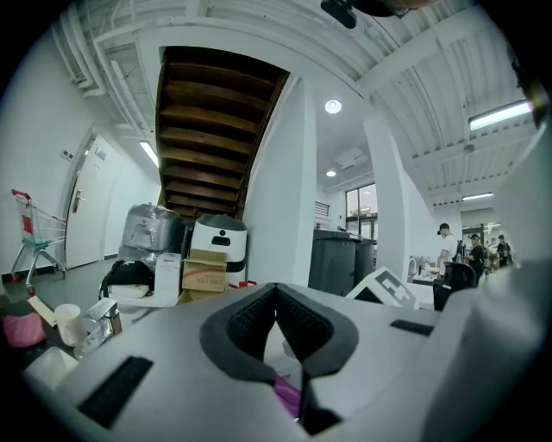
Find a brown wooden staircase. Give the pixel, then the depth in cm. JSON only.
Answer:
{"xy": [216, 120], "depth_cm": 114.3}

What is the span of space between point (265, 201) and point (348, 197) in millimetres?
7561

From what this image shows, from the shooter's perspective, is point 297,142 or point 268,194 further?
point 268,194

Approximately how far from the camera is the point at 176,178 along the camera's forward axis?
5.339 ft

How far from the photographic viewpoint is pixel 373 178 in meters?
5.692

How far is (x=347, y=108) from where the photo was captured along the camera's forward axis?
10.746 feet

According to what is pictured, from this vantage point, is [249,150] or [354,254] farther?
[249,150]

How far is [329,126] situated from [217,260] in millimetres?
5628

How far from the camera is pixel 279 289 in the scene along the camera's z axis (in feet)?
0.323

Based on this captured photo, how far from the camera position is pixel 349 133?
4256 millimetres

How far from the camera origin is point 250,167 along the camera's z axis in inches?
67.53

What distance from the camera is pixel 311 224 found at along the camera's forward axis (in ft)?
2.150

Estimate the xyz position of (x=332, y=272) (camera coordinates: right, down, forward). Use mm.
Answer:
(405, 374, 847)

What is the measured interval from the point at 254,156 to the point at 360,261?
177.1cm

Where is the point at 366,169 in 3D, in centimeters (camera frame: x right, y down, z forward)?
(463.5, -255.0, 557.2)

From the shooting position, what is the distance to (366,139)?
169.61 inches

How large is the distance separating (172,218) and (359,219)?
762.0cm

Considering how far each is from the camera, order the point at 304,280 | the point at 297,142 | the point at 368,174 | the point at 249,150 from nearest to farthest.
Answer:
the point at 304,280 < the point at 297,142 < the point at 249,150 < the point at 368,174
